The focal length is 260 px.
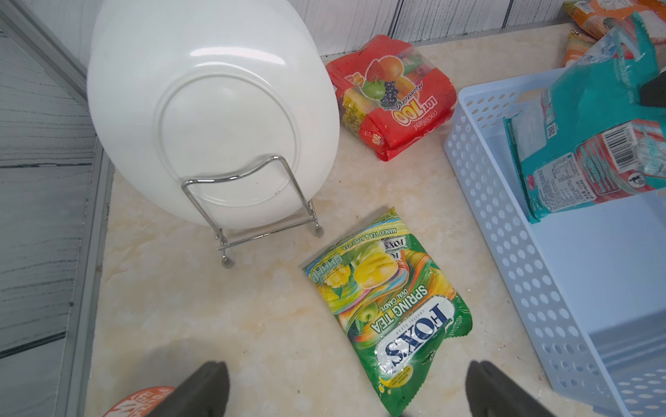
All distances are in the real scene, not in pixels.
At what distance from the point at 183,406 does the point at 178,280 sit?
0.273 metres

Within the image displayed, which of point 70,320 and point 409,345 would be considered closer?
point 409,345

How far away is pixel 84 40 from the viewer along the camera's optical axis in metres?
0.382

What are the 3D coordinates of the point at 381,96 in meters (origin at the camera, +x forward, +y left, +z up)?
(0.351, -0.066, 0.139)

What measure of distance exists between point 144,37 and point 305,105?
11.2 centimetres

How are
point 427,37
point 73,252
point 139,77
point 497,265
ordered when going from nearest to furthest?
point 139,77 < point 497,265 < point 73,252 < point 427,37

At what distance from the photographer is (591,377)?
0.201 meters

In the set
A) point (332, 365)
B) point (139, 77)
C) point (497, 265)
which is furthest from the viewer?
point (497, 265)

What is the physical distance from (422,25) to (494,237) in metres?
0.372

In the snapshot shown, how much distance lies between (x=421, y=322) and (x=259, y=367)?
0.568ft

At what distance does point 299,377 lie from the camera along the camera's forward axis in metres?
0.261

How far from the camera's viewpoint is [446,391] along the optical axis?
0.256m

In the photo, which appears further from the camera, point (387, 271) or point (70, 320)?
point (70, 320)

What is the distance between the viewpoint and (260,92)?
0.203 metres

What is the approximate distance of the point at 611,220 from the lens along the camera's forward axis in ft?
1.065

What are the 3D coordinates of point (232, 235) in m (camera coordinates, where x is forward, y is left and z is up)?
(0.321, 0.124, -0.032)

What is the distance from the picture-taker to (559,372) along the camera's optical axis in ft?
0.774

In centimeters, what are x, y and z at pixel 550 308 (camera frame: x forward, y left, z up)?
(23.2, -20.1, -8.6)

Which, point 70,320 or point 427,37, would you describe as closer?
point 70,320

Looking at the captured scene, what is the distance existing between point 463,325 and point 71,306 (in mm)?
467

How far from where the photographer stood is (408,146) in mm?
374

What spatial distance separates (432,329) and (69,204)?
19.48 inches

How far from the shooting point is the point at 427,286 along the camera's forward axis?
278 millimetres
